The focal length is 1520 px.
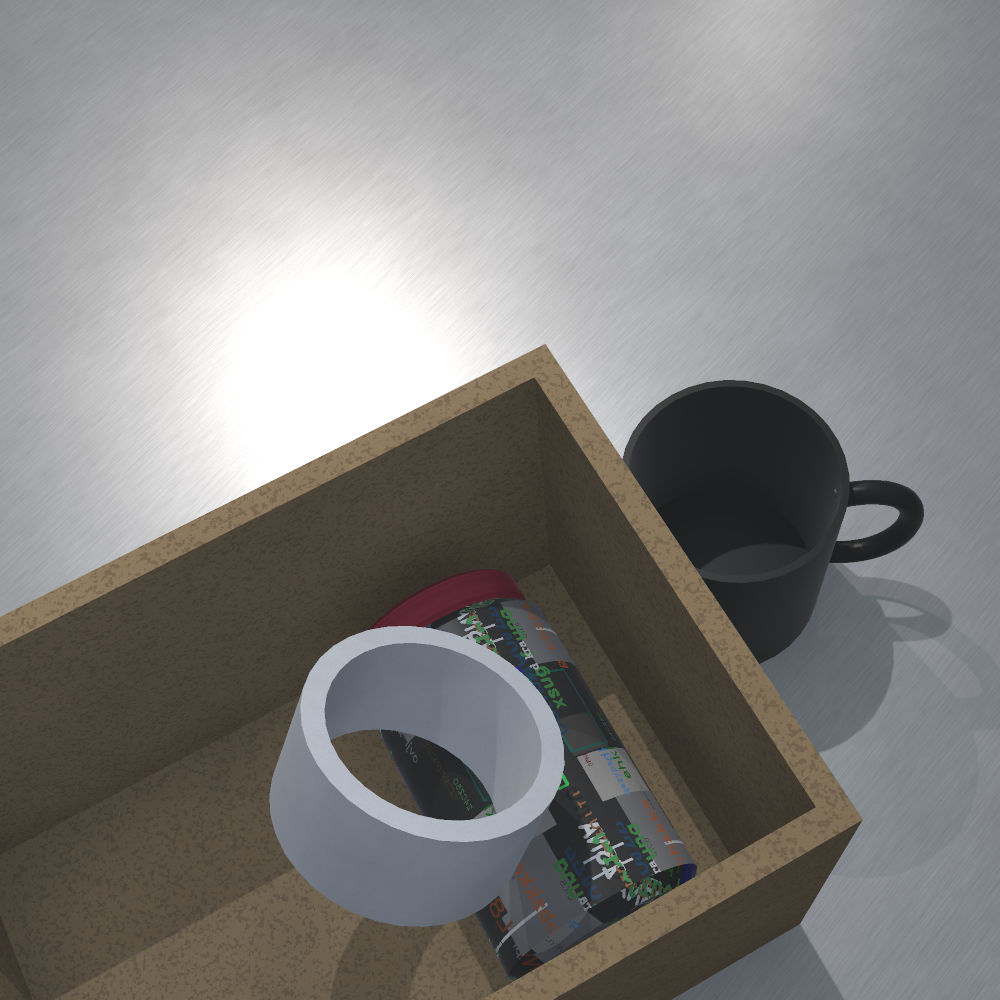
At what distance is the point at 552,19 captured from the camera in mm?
842

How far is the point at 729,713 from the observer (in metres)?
0.515

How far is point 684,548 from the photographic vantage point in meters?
0.692

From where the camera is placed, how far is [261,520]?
0.530 meters

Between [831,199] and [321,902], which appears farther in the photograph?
[831,199]

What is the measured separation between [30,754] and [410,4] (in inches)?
18.90

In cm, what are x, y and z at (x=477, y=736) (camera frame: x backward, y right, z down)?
(-55.6, -0.8, 8.7)

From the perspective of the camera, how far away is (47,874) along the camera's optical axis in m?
0.645

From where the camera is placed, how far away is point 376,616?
2.114ft

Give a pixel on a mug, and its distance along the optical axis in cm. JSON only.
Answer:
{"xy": [759, 501], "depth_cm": 70.0}

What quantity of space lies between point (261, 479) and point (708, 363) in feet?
0.733

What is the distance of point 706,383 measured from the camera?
620mm

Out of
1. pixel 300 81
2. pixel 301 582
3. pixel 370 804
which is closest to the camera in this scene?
pixel 370 804

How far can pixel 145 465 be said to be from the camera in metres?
0.733

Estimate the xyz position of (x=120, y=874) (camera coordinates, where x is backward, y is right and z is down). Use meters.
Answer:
(-0.643, -0.161, 0.159)

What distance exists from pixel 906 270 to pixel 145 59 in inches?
17.00

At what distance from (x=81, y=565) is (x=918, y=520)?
14.95 inches

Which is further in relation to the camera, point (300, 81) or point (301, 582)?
point (300, 81)
